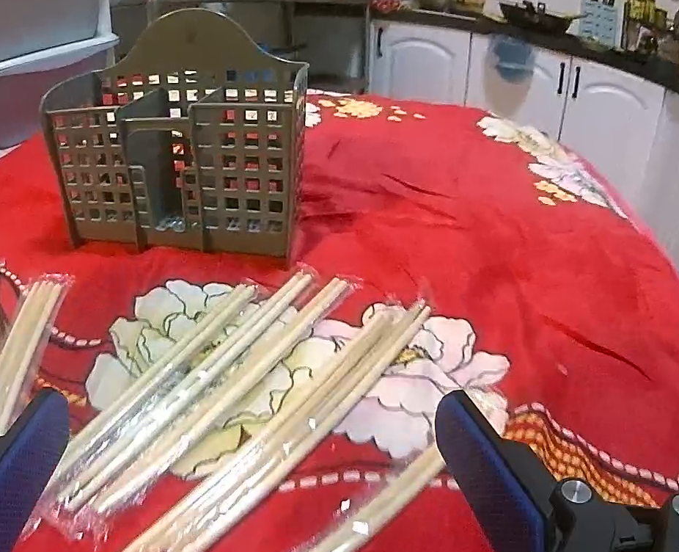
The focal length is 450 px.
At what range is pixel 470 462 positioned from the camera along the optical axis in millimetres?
94

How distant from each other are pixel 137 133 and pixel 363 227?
0.561 feet

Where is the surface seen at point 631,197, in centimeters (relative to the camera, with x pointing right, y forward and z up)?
(122.9, 155.9, 30.9)

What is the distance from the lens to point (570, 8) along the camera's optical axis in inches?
66.64

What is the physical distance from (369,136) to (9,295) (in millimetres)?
411

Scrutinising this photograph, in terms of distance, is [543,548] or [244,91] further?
[244,91]

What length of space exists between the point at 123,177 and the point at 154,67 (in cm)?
9.3

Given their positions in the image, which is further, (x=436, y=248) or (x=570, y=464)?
(x=436, y=248)

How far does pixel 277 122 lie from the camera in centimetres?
24.9

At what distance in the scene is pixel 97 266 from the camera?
0.272 m

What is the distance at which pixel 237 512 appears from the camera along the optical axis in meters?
0.151

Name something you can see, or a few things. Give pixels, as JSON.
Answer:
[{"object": "counter", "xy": [617, 55]}, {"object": "gray holder", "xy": [181, 155]}]

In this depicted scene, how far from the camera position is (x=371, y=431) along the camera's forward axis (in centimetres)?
19.1

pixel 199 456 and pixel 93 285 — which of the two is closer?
pixel 199 456

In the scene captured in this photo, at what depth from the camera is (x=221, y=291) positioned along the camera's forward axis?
264mm

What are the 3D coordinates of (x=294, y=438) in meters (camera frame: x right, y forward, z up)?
(-0.018, 0.184, -0.070)

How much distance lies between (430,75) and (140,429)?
182.2 centimetres

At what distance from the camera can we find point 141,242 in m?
0.298
